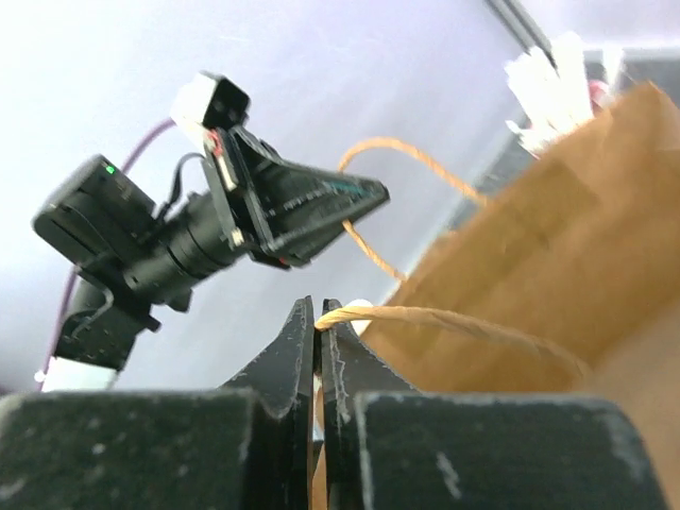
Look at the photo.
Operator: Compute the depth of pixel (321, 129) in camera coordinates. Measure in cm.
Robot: 76.6 cm
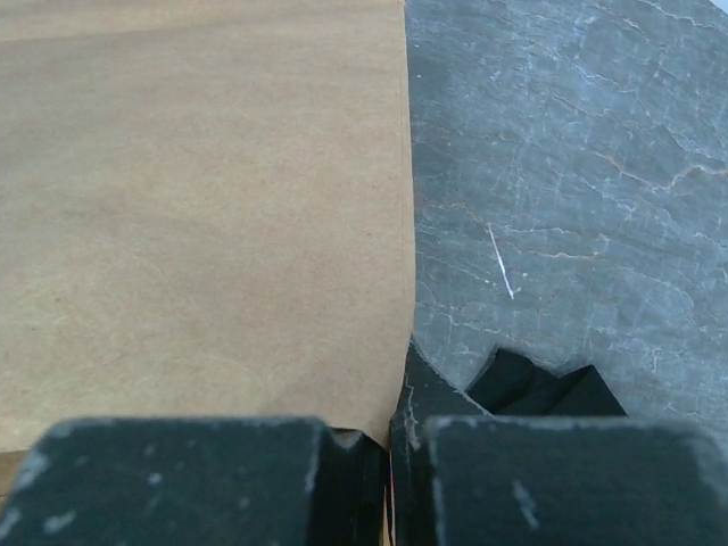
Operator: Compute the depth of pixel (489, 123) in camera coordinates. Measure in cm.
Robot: 42.0 cm
